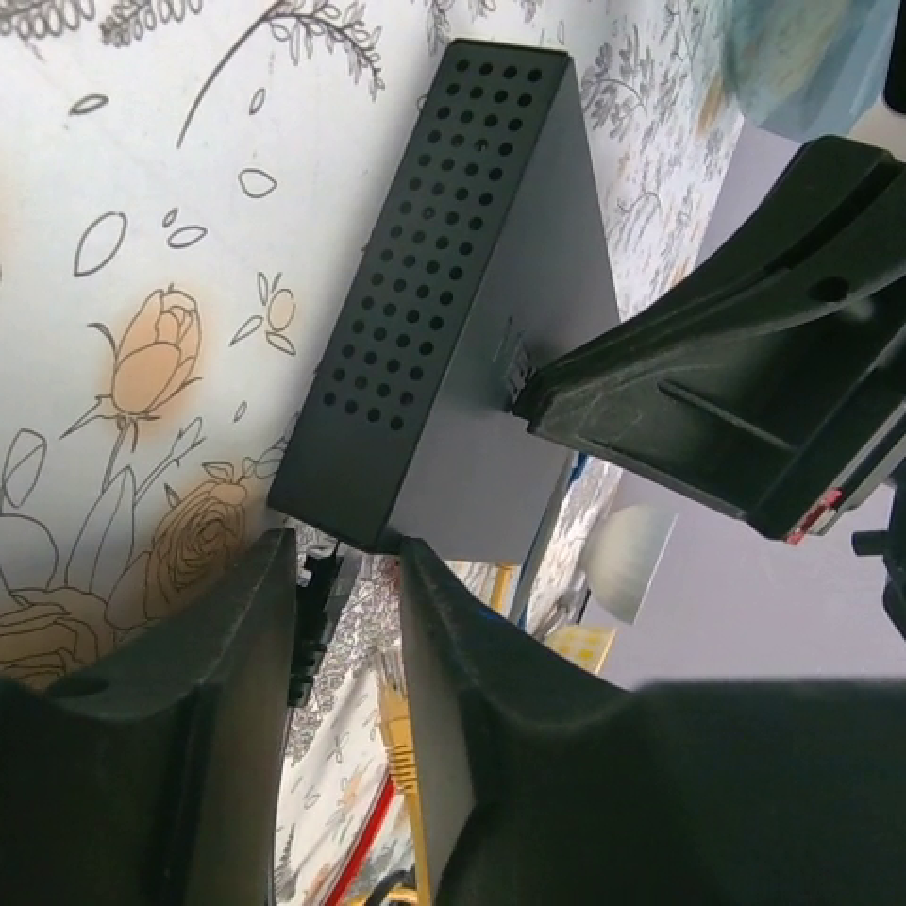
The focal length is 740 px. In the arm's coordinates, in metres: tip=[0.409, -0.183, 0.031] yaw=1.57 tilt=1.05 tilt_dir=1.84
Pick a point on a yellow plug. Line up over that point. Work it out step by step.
Yellow plug: at (397, 750)
Where the gripper would land: (343, 549)
Error right in the picture: about 0.024 m
Error up in the picture: about -0.102 m
Picture right, in the arm's axes = (cos(yaw), sin(yaw)) = (cos(1.57), sin(1.57)) = (0.001, 1.000)
Picture up, in the arm's axes = (-sin(yaw), cos(yaw)) = (-1.000, 0.001)
Move = error right * picture right + error up * picture up = 0.024 * (0.001, 1.000) + (-0.102) * (-1.000, 0.001) = (0.102, 0.024) m
Target = tip + move = (0.409, -0.183) + (0.102, 0.024) = (0.511, -0.159) m
Distance to move = sqrt(0.102^2 + 0.024^2) = 0.105 m
Already lined up (within 0.02 m)? 0.105 >= 0.02, so no
